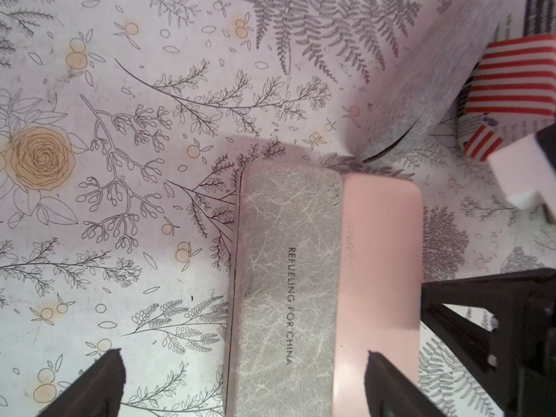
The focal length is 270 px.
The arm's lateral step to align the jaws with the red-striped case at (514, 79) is 0.196 meters to the right.
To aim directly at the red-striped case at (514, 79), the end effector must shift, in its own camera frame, up.
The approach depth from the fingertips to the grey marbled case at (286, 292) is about 0.067 meters.
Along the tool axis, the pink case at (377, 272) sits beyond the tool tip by 0.085 meters.
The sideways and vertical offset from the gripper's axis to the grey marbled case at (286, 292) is 0.022 meters to the right and 0.033 meters down.
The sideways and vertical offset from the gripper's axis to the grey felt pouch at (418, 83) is 0.104 meters to the right and 0.077 meters up.
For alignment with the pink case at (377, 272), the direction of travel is right.
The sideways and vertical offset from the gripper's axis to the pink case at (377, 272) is 0.087 meters to the right and 0.033 meters down.
